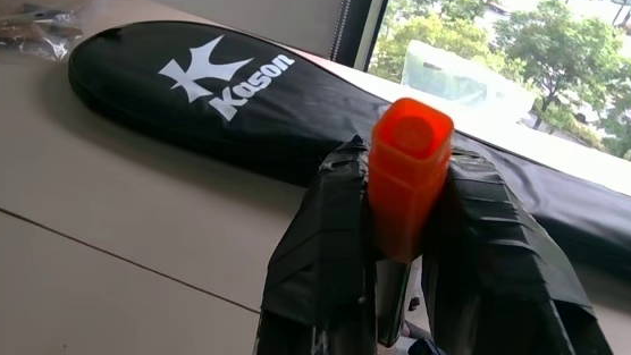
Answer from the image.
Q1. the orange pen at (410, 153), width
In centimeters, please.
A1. Approximately 1.2 centimeters

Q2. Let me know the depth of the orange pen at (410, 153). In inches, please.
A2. Approximately 2.7 inches

